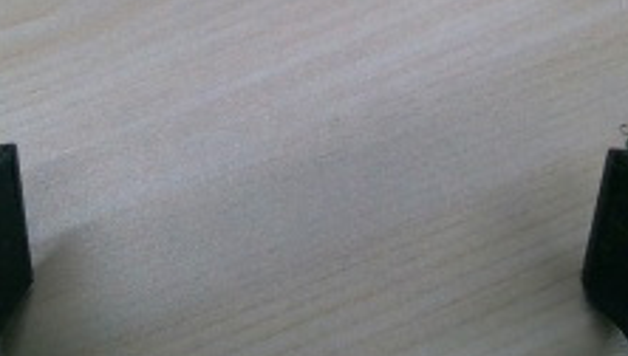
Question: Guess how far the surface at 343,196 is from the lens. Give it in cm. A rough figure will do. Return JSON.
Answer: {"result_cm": 11}

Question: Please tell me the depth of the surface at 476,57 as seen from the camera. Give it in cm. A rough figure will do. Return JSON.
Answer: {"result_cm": 12}

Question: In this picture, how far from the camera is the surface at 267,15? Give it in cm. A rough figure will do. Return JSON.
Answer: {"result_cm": 12}

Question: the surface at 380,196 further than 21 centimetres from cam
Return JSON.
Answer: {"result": false}

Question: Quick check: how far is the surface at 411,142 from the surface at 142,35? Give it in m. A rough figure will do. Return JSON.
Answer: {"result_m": 0.06}

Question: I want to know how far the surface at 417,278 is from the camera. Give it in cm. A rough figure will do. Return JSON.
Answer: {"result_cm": 10}

